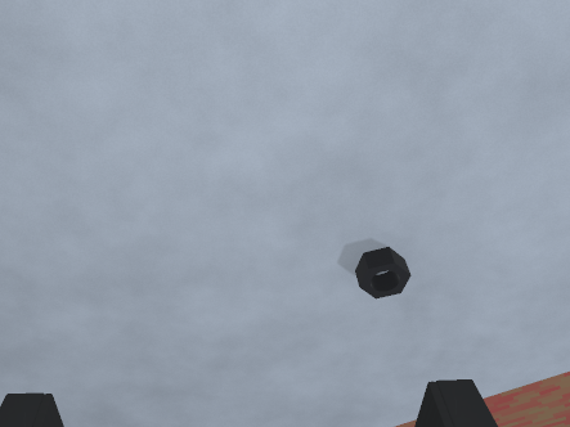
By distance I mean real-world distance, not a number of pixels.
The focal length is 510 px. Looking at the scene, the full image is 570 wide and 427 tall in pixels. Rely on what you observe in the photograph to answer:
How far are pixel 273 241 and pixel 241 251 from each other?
0.02 meters

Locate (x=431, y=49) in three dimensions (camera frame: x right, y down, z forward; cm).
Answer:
(6.4, -7.3, 22.6)

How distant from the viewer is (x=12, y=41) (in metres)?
0.21

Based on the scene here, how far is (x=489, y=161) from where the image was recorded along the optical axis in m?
0.27

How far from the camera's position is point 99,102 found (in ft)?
0.75

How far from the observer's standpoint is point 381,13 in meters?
0.21

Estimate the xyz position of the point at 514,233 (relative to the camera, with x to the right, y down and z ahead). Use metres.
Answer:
(0.129, 0.011, 0.299)

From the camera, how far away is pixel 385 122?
24.7 centimetres

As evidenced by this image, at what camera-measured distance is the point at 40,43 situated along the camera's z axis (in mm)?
208

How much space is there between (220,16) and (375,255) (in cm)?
15.8

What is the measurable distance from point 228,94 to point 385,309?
0.18 metres

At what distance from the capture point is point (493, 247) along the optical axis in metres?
0.30

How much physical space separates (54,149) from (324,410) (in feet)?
0.92

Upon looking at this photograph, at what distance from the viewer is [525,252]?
31.0 cm
